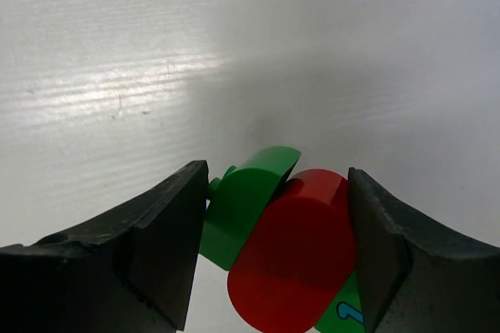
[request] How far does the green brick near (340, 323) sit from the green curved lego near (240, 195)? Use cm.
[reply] 5.9 centimeters.
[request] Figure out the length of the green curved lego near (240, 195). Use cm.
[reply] 5.0 centimeters.
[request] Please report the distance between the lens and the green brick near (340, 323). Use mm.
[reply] 134 millimeters.
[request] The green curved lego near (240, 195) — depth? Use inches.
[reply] 5.2 inches.
